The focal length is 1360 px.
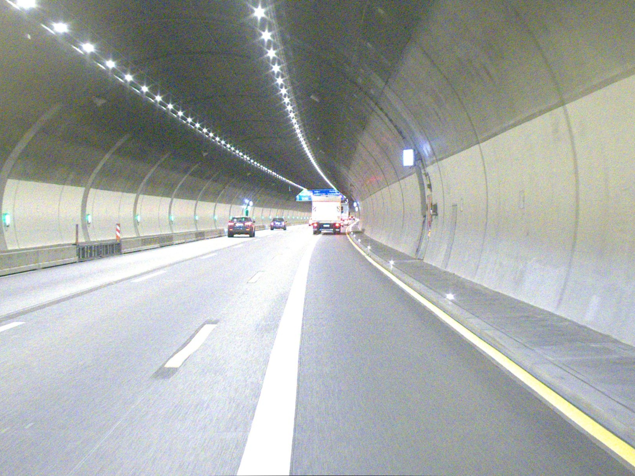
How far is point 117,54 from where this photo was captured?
51.3 meters

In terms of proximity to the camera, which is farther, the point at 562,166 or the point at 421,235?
the point at 421,235

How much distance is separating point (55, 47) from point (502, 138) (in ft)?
73.2

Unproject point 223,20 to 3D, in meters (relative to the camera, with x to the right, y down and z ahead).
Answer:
(-3.20, -7.33, 46.02)

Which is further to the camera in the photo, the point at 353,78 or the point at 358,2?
the point at 353,78

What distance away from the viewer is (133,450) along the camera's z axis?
884 cm

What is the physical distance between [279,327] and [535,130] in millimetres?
6798

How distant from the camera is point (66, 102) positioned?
54.9 metres

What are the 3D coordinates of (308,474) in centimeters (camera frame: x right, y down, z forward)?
(-5, 140, 808)

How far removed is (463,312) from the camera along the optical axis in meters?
21.0

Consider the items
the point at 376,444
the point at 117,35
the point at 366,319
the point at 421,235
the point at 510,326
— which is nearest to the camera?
the point at 376,444

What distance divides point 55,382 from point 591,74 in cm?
867

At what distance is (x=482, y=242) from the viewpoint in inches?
1243

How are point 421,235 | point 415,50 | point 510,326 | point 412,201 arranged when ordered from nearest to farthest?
1. point 510,326
2. point 415,50
3. point 421,235
4. point 412,201

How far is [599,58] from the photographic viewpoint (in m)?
16.8

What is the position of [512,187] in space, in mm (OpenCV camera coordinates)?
(3874, -991, 27035)

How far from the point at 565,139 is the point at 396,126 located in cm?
2977

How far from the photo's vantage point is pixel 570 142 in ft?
66.3

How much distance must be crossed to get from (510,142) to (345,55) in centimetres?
1771

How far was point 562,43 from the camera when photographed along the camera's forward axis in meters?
18.3

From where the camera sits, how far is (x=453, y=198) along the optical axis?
40.0 m

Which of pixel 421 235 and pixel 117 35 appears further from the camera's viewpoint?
pixel 421 235

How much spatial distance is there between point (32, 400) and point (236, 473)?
11.4 ft
